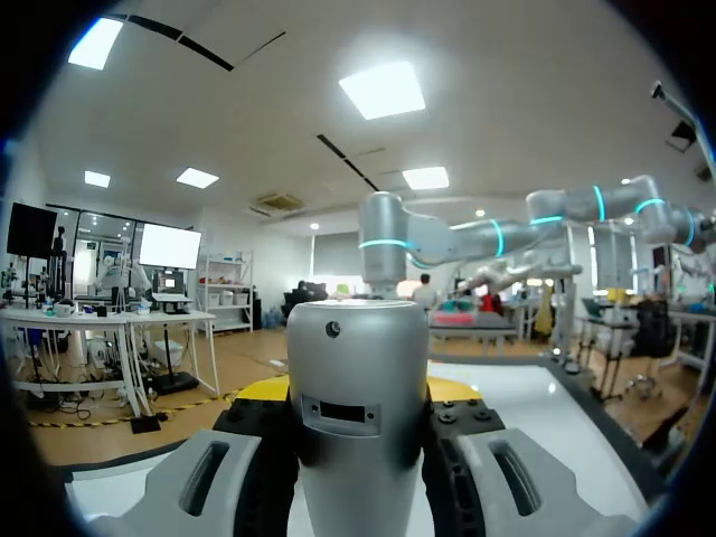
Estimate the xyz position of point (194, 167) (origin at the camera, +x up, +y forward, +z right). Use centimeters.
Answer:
(156.9, 248.8, -242.6)

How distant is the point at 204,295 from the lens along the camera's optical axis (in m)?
3.841

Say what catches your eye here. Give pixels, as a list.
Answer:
- inspection probe (358,415)

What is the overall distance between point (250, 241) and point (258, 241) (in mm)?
254

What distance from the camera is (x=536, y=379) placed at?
0.465 metres

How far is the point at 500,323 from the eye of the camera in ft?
5.172

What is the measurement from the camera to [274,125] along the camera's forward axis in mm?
2003

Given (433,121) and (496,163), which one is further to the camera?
(496,163)

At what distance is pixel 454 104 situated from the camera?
1637mm

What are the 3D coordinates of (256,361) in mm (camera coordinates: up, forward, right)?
(-1122, 2755, -1402)

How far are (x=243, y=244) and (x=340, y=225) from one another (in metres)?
2.300

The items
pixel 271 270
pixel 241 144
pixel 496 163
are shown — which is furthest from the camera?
pixel 271 270

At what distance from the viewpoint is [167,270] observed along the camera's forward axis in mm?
1611

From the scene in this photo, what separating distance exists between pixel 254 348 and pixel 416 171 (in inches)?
141.78

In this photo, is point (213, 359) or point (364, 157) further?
point (364, 157)

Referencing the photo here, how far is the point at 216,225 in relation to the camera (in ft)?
13.921

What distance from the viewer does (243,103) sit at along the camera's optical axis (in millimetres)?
1569

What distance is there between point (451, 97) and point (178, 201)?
4914mm
